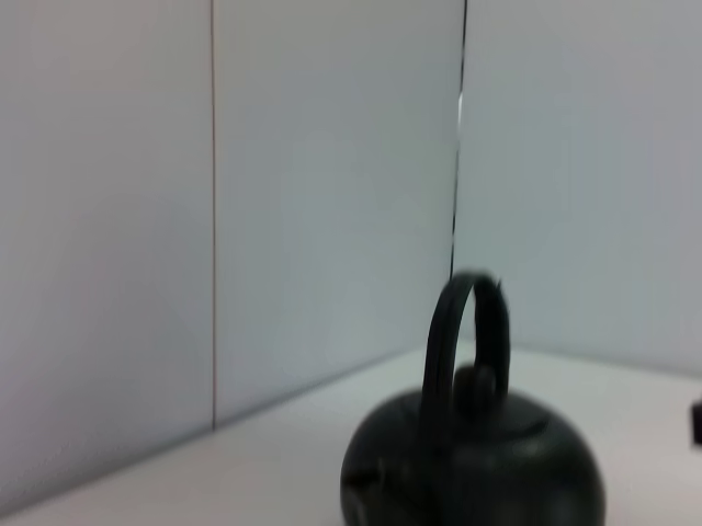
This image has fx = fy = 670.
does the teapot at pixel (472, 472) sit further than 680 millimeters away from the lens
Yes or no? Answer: No
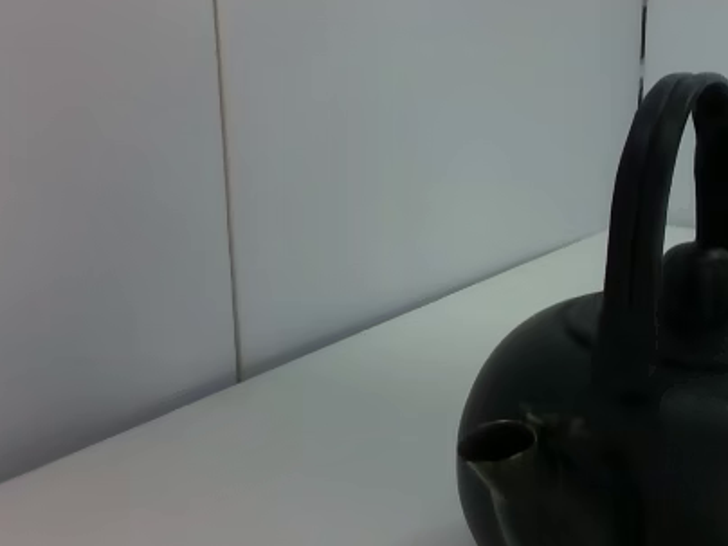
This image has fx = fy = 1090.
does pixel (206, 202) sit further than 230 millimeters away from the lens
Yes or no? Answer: Yes
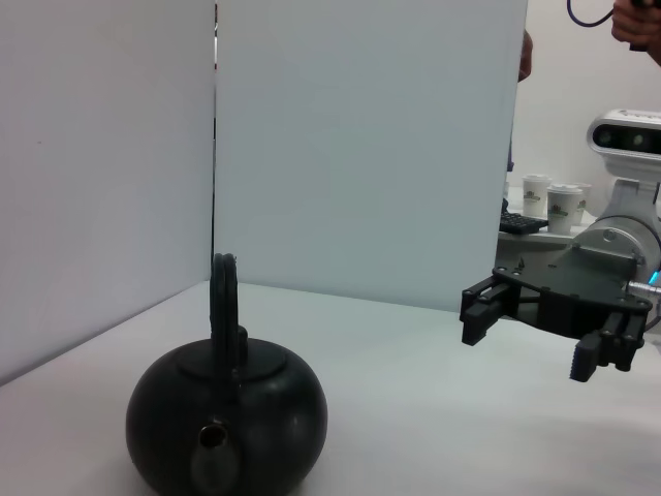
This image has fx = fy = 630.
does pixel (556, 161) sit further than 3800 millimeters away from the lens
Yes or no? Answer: No
